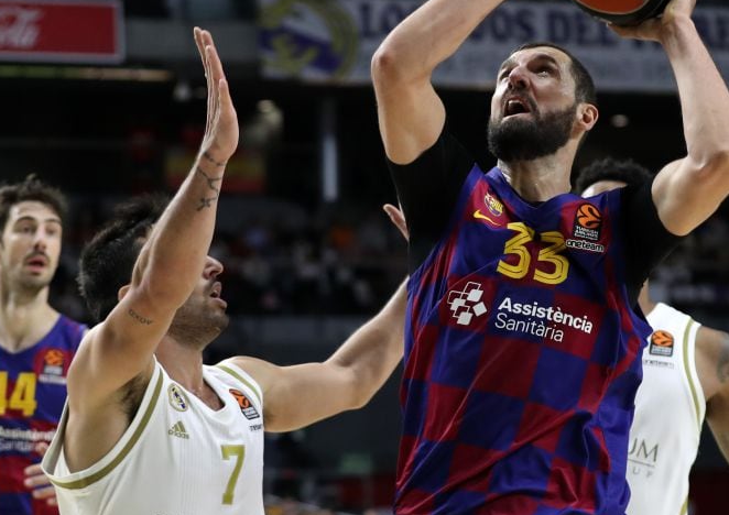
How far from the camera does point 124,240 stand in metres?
4.73

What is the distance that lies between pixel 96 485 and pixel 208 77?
3.75 feet

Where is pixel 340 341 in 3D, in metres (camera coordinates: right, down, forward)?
(-0.34, 1.21, 24.12)

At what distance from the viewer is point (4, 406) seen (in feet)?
22.8

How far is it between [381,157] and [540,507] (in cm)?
2717

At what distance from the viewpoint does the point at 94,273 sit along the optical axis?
15.4ft

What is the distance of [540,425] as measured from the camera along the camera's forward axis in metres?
4.13

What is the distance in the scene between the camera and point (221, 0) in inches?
1046

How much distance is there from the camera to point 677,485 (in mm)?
5778

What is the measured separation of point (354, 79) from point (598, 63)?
3991 millimetres

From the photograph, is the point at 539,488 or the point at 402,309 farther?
the point at 402,309

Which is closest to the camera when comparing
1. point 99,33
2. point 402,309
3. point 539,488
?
point 539,488

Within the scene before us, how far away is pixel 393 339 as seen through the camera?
532cm

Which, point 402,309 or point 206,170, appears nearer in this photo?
point 206,170

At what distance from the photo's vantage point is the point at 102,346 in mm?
4242

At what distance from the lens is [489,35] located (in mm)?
26462

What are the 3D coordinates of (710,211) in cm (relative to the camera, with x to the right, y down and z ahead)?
(85, -11, 412)

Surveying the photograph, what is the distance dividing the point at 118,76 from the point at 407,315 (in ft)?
82.1

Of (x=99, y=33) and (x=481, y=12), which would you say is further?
(x=99, y=33)

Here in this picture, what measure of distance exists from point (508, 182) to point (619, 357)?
0.58 metres

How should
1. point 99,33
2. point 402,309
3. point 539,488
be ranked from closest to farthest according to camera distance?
point 539,488
point 402,309
point 99,33

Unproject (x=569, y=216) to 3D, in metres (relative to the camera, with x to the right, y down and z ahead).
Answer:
(0.53, -0.11, 4.33)

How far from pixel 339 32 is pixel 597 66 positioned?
13.8 ft
